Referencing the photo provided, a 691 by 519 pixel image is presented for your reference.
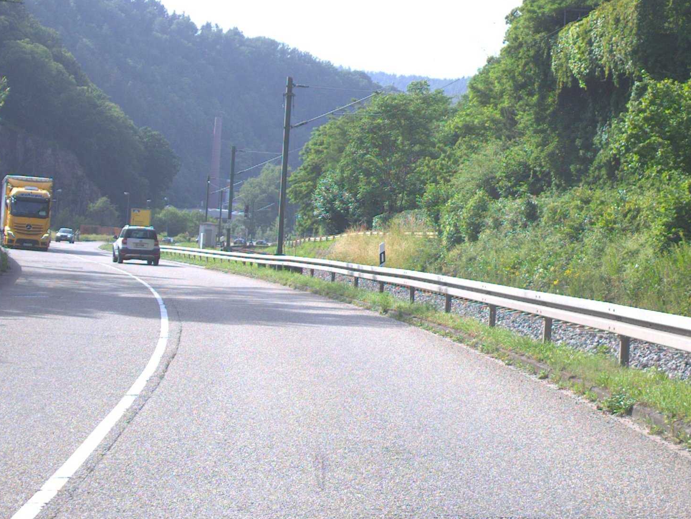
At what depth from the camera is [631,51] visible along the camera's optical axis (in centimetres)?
5113

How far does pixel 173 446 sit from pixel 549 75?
172 feet

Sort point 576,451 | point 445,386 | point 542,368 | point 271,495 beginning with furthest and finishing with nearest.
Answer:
point 542,368 > point 445,386 > point 576,451 > point 271,495

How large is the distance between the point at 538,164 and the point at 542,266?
20.6m

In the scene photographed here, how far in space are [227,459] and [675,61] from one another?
135 ft

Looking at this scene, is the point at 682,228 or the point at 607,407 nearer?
the point at 607,407

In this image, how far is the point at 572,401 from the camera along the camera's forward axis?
49.9 ft

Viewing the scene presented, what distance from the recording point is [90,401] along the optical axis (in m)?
14.5

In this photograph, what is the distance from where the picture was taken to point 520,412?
14.2 meters

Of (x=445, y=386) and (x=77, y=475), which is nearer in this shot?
(x=77, y=475)

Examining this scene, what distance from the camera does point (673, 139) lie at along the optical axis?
145ft

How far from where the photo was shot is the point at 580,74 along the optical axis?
192 feet

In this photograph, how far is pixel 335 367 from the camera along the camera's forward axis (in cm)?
1862

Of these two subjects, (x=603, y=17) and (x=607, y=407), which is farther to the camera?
(x=603, y=17)

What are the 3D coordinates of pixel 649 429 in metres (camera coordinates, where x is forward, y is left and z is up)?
(12.88, -2.42, -1.35)

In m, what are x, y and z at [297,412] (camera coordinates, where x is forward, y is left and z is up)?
(13.92, 0.42, -1.30)

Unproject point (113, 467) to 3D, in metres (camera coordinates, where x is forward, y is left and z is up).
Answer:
(10.53, 1.50, -1.34)

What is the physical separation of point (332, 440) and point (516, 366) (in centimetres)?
734

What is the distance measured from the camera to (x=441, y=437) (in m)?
12.1

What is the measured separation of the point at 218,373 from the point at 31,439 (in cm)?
573

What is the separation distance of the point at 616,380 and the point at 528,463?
457cm

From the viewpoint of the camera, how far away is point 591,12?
60615 mm

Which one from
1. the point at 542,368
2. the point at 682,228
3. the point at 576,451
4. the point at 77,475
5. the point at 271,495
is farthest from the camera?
the point at 682,228
